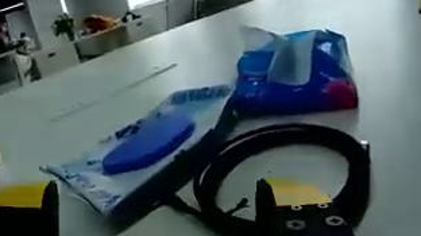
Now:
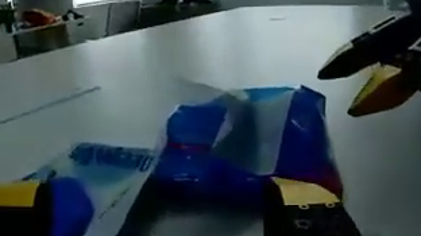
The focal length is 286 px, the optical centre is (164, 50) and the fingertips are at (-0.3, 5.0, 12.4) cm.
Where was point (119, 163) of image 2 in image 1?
[206, 97]
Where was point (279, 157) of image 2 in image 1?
[312, 70]
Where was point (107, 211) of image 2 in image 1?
[203, 123]
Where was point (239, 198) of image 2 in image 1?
[289, 103]
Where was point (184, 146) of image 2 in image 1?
[250, 77]
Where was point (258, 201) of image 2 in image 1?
[302, 103]
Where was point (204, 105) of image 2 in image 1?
[261, 49]
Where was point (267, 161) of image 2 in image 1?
[304, 74]
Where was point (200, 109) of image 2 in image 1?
[258, 52]
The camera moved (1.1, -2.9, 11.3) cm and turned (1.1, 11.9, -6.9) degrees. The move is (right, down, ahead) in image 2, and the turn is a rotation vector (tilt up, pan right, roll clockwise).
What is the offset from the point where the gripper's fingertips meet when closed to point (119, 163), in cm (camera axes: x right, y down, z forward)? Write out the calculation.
Match in image 1: (206, 97)
Lens distortion: too large to triangulate
Depth ≈ 22.3 cm
Right of the camera ≈ -3.8 cm
Down from the camera ≈ 9.5 cm
From the fingertips = (right, down, depth) - fingertips = (-3.8, 9.5, 22.3) - (-0.3, 5.0, 12.4) = (-3.5, 4.5, 9.9) cm
Is that point where the fingertips would close? no
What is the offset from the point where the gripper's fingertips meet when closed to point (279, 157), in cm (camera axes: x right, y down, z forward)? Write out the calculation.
Match in image 1: (312, 70)
Lens distortion: too large to triangulate
Depth ≈ 16.8 cm
Right of the camera ≈ 7.6 cm
Down from the camera ≈ 7.0 cm
From the fingertips = (right, down, depth) - fingertips = (7.6, 7.0, 16.8) - (-0.3, 5.0, 12.4) = (7.9, 2.0, 4.4) cm
Is that point where the fingertips would close? no
